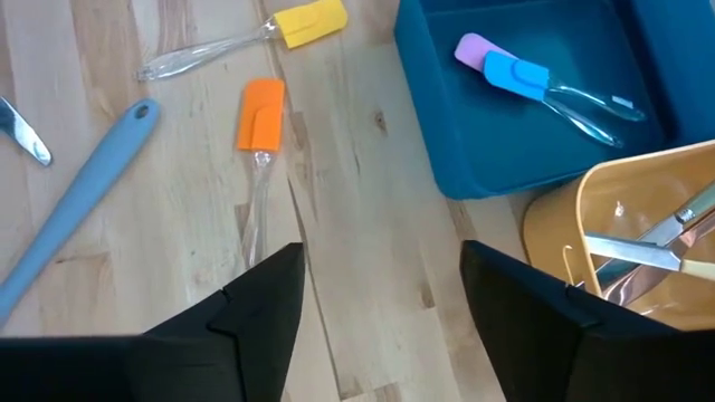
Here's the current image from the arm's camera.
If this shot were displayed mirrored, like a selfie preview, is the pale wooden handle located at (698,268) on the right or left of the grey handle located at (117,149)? Left
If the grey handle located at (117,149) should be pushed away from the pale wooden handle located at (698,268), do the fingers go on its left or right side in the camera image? Right
